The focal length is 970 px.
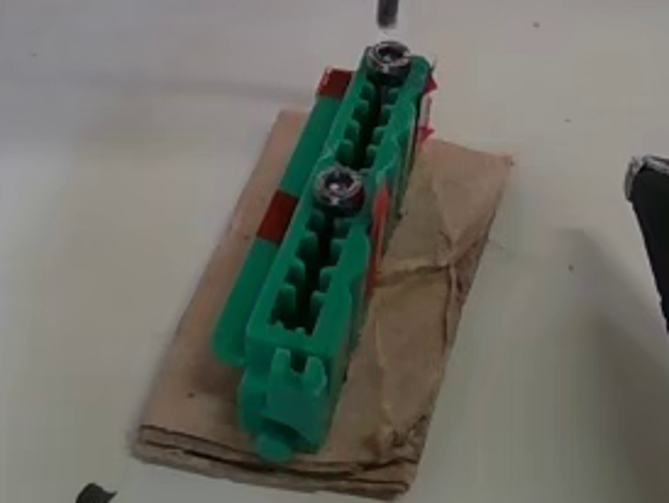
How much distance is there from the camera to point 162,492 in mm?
90

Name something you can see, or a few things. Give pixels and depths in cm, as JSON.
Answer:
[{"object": "screw", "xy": [391, 62], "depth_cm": 10.9}, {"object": "green-topped block", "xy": [325, 277], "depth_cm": 9.2}]

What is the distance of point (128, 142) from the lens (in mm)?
119

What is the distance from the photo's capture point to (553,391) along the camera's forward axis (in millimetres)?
100

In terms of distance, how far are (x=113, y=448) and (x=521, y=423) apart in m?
0.04

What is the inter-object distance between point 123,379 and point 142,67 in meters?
0.05

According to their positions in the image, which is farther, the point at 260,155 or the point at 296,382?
the point at 260,155

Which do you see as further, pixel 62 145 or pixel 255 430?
pixel 62 145

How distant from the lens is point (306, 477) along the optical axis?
9.5 centimetres

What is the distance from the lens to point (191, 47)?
13.2cm

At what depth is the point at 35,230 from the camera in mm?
109

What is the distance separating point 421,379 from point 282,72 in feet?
0.16

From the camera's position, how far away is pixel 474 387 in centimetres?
10.0

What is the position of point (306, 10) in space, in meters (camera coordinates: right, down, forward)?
(-0.004, -0.035, 0.138)

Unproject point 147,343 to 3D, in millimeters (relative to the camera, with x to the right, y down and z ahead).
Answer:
(-20, 9, 101)

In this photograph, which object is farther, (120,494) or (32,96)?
(32,96)

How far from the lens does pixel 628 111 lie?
0.13 meters
